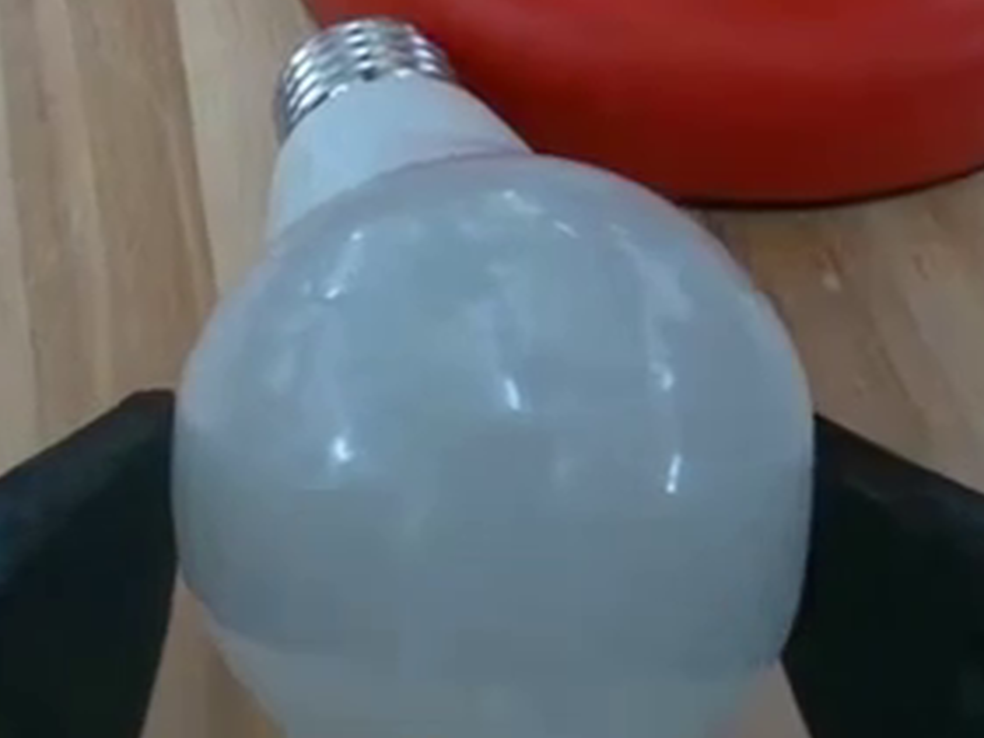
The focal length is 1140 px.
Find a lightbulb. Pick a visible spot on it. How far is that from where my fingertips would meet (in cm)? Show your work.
Where the fingertips would meet: at (465, 450), depth ~ 10.9 cm
Lightbulb: at (495, 442), depth ~ 8.4 cm
Ahead = object depth - fingertip depth = 8.4 - 10.9 = -2.5 cm
Right of the fingertips ~ 0.0 cm
Down from the fingertips ~ -0.5 cm
Total distance = sqrt(ahead**2 + right**2 + down**2) = sqrt((-2.5)**2 + 0.0**2 + (-0.5)**2) = 2.5 cm
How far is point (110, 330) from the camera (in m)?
0.153
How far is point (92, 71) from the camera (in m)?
0.181
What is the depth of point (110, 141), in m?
0.172
